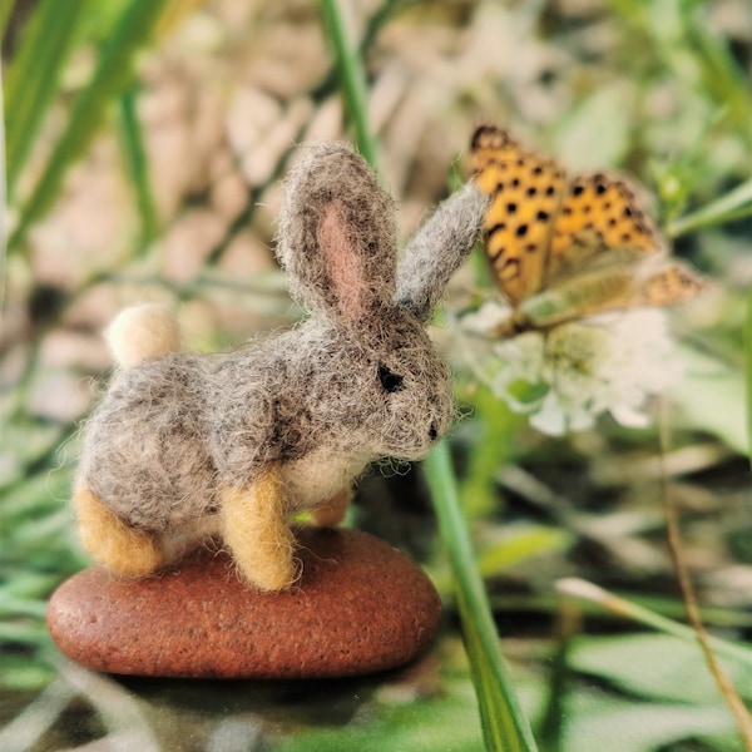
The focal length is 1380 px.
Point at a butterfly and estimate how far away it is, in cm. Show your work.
Pixel: (568, 241)
Opposite edges: (470, 166), (673, 303)
Size in pixels = sqrt((673 - 470)**2 + (303 - 166)**2) = 245 px
Actual size ~ 3.3 cm
Distance from the camera = focal length * actual size / size in pixels = 1380 * 3.3 / 245 = 18.6 cm
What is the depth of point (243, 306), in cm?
22.9
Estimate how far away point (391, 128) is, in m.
0.233
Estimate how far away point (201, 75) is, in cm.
23.2
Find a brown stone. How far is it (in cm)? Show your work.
Pixel: (247, 622)
Opposite edges: (52, 629), (439, 603)
Size in pixels = sqrt((439 - 52)**2 + (629 - 603)**2) = 388 px
Actual size ~ 4.4 cm
Distance from the camera = focal length * actual size / size in pixels = 1380 * 4.4 / 388 = 15.6 cm
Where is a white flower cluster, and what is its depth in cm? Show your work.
Pixel: (582, 369)
Opposite edges: (486, 371), (679, 364)
Size in pixels = sqrt((679 - 486)**2 + (371 - 364)**2) = 193 px
Actual size ~ 2.6 cm
Distance from the camera = focal length * actual size / size in pixels = 1380 * 2.6 / 193 = 18.6 cm
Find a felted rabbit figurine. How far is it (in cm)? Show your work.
Pixel: (277, 389)
Opposite edges: (108, 565), (473, 186)
Size in pixels = sqrt((473 - 108)**2 + (565 - 186)**2) = 526 px
Actual size ~ 5.8 cm
Distance from the camera = focal length * actual size / size in pixels = 1380 * 5.8 / 526 = 15.2 cm
